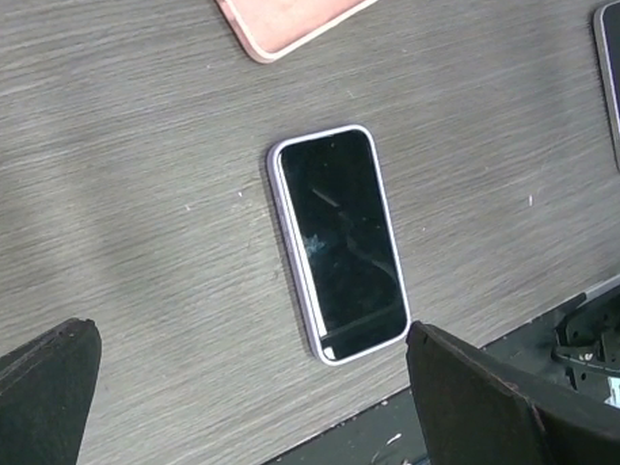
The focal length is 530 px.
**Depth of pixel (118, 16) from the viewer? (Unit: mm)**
Pixel (118, 16) sits about 296 millimeters away.

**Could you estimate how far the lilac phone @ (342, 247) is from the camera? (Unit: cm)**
Maybe 35.5 centimeters.

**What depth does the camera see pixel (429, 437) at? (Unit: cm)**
Close to 13.0 centimeters.

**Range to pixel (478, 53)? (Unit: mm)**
It's roughly 421 millimeters from the lens.

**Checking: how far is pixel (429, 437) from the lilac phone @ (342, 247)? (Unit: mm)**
About 228 millimeters.

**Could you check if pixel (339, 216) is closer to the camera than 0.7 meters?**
Yes.

